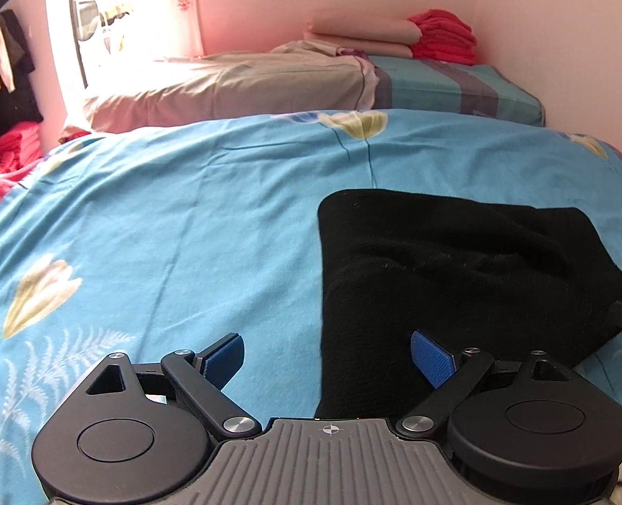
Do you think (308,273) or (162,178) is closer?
(308,273)

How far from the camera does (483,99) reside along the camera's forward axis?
2.696 feet

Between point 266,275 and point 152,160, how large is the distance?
280 millimetres

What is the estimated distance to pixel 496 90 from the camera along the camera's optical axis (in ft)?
2.71

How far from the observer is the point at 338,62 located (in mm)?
875

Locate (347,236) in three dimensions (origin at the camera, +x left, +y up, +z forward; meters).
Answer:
(-0.025, 0.011, 0.210)

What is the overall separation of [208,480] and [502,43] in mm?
1608

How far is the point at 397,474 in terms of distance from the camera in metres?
0.04

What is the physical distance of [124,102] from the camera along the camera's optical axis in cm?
76.4

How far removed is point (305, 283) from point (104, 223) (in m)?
0.28

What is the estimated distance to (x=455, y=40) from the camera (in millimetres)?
1027

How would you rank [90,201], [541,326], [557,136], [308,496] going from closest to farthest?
1. [308,496]
2. [541,326]
3. [90,201]
4. [557,136]

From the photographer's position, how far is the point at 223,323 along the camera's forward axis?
223mm

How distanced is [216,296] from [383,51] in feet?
4.01

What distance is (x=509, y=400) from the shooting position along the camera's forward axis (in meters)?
0.06

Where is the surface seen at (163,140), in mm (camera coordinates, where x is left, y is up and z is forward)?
(248, 187, 440)

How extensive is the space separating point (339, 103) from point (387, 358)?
2.775ft

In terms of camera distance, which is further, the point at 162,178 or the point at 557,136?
the point at 557,136

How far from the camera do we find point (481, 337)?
0.480 feet

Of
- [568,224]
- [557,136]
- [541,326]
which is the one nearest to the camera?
[541,326]

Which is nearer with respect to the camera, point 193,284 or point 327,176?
point 193,284

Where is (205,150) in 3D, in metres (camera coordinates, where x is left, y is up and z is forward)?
(0.155, 0.149, 0.407)

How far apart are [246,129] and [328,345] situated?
1.257ft
